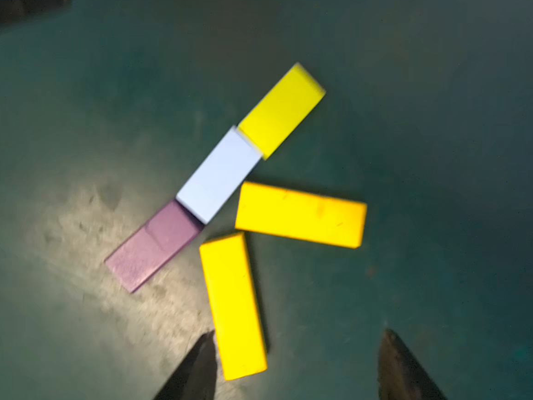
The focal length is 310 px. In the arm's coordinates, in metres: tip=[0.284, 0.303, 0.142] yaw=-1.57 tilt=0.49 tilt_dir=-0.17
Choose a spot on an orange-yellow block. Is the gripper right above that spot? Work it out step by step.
Orange-yellow block: at (235, 304)
Where the gripper would land: (275, 260)
Gap right in the picture ≈ -0.028 m
Gap up in the picture ≈ -0.026 m
Picture right, in the arm's axes = (cos(yaw), sin(yaw)) = (cos(-1.57), sin(-1.57)) = (0.001, -1.000)
Picture up, in the arm's axes = (-sin(yaw), cos(yaw)) = (1.000, 0.001)
Move = gap right × picture right + gap up × picture up = -0.028 × (0.001, -1.000) + (-0.026) × (1.000, 0.001) = (-0.026, 0.028) m
New position = tip + move = (0.284, 0.303) + (-0.026, 0.028) = (0.258, 0.331) m
Distance to move = √((-0.026)² + 0.028²) = 0.038 m
Lined up (within 0.02 m)? 0.038 ≥ 0.02, so no
